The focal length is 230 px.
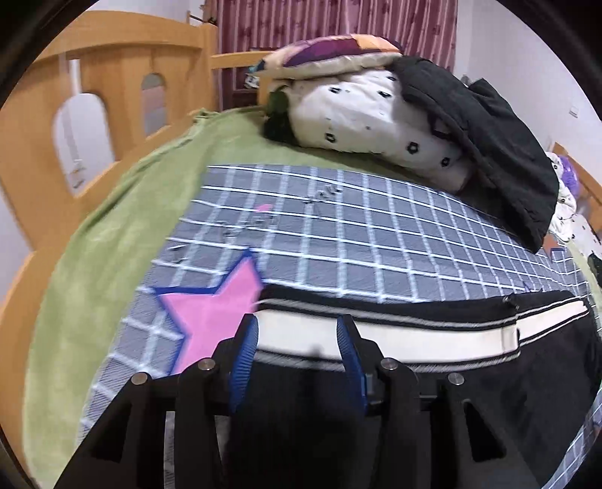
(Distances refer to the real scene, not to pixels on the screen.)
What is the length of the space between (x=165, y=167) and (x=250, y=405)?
1.462 ft

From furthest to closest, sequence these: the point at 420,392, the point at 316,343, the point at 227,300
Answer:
the point at 227,300 → the point at 316,343 → the point at 420,392

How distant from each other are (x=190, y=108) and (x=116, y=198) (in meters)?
0.501

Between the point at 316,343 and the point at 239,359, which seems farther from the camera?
the point at 316,343

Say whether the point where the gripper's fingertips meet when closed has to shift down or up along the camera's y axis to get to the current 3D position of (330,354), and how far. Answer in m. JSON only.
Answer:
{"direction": "down", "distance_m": 0.034}

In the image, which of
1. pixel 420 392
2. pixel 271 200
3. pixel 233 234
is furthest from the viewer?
pixel 271 200

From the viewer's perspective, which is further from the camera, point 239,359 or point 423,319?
point 423,319

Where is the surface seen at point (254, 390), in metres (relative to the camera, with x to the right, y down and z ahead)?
(-0.029, 0.090, 0.142)

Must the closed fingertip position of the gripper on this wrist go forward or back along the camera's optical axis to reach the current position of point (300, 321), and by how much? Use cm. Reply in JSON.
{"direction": "forward", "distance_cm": 4.1}

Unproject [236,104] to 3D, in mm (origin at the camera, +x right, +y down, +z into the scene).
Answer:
(-420, -1081, 1288)

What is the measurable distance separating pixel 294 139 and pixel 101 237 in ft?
1.445

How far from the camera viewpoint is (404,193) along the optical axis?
1.150ft

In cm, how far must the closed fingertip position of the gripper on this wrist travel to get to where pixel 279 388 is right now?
5.6

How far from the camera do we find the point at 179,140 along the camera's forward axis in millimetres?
503

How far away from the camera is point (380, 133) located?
36.9 cm

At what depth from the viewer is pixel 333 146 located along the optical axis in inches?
17.32

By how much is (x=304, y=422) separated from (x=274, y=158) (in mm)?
446

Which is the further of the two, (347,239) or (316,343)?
(347,239)

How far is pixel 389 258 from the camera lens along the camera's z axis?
0.870 ft

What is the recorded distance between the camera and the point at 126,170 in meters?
0.344

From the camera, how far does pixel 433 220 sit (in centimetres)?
32.9

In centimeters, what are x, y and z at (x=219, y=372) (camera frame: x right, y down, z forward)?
(-2.7, 3.9, 7.2)

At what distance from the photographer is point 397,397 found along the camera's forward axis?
2.28 inches

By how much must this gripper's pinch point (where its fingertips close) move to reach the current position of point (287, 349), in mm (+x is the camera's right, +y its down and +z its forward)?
(-7, 29, 30)

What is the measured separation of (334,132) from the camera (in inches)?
15.95

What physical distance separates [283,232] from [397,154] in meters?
0.300

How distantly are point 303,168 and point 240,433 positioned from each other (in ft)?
1.167
